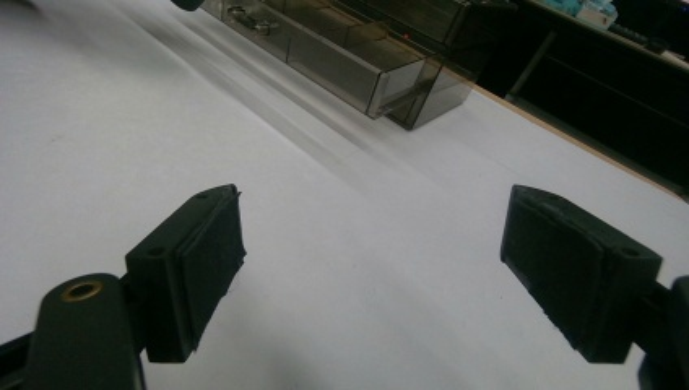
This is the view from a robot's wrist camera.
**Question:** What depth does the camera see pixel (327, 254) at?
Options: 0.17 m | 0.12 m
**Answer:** 0.17 m

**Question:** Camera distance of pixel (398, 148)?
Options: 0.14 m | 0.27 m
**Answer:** 0.27 m

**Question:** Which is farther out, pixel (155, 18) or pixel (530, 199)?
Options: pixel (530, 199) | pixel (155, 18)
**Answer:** pixel (155, 18)

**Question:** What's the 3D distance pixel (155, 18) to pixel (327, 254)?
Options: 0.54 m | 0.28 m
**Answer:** 0.28 m

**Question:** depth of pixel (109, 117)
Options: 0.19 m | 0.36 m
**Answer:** 0.19 m

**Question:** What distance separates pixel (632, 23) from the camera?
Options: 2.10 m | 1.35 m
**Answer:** 1.35 m

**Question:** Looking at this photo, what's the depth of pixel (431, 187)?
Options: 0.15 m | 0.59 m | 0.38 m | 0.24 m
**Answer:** 0.24 m

